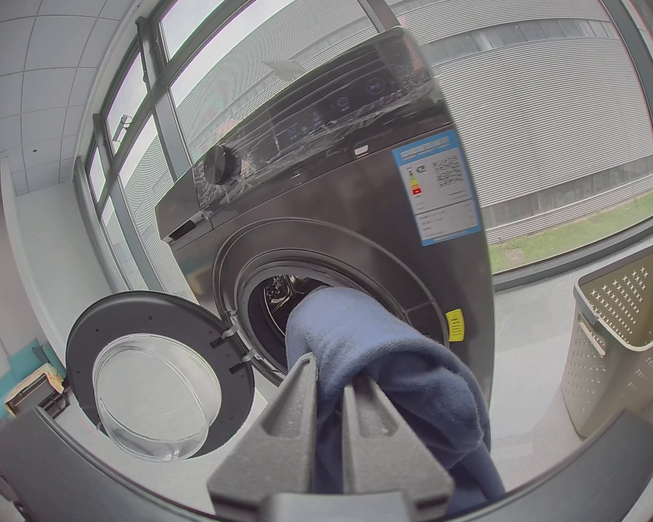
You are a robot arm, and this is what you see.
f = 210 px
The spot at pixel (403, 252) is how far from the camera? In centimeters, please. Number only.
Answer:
23.9
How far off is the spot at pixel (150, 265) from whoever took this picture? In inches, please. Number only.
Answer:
81.4
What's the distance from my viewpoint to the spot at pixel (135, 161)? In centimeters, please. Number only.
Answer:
154.5
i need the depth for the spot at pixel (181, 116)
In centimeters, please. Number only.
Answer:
115.4
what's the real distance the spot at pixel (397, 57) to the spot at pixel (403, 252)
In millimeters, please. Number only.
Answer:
209
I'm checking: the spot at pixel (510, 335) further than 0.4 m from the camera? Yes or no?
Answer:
yes
